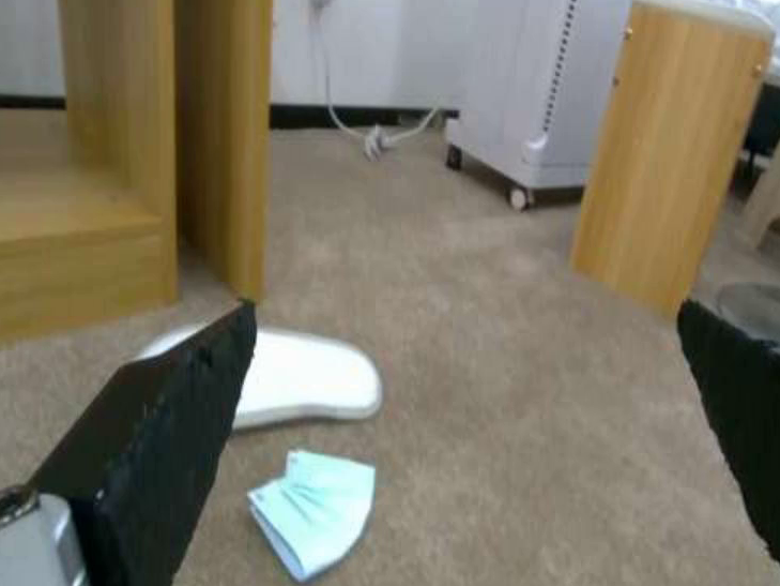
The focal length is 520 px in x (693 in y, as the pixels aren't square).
Input: Could you tell me the width of the light-blue face mask?
Output: My estimate is 11 centimeters.
Input: Tell me the distance from the viewpoint to the light-blue face mask.
Output: Roughly 48 centimeters from the viewpoint.
